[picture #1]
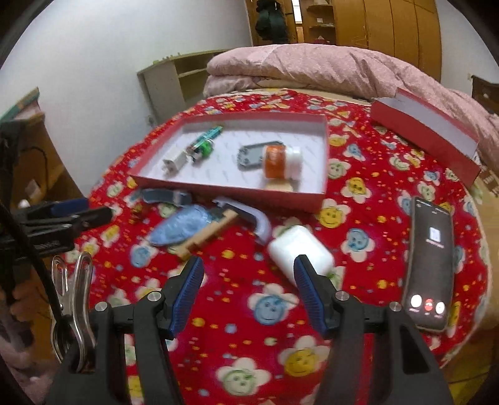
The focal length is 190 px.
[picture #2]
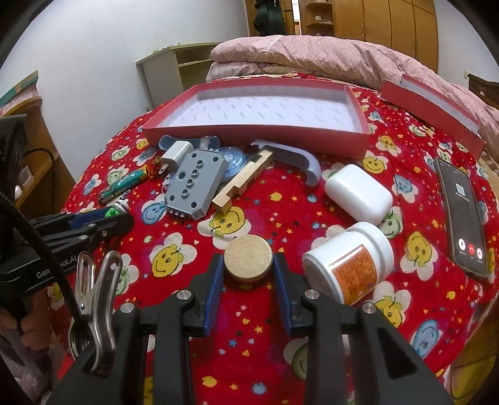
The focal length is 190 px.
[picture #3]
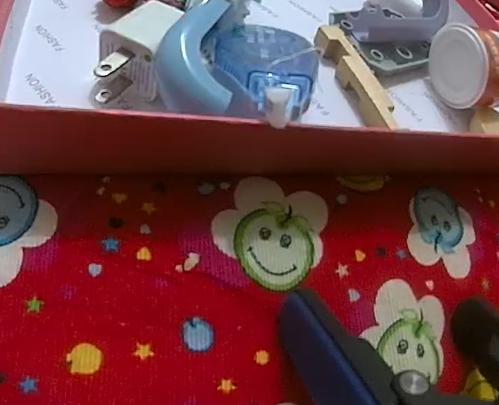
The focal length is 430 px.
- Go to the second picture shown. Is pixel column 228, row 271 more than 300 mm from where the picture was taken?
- no
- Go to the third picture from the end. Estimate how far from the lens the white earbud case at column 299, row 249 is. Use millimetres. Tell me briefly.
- The white earbud case at column 299, row 249 sits about 160 mm away.
